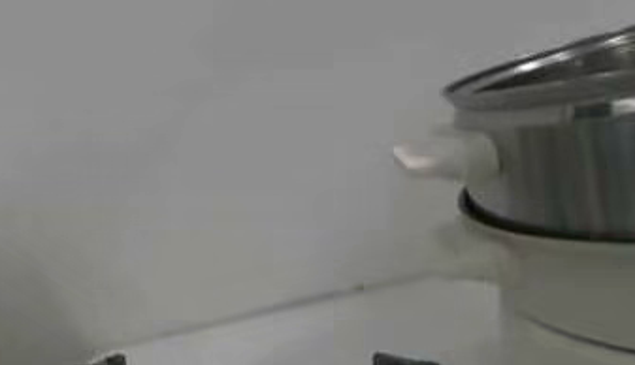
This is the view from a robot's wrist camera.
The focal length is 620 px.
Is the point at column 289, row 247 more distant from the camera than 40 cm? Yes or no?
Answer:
Yes.
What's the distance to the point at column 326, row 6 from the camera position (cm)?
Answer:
66.4 cm.
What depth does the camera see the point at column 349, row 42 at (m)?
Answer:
0.671 m.
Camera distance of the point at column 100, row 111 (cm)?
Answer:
66.6 cm.
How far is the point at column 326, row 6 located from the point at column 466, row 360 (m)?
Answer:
0.375 m.
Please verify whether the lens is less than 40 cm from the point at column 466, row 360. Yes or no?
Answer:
No.
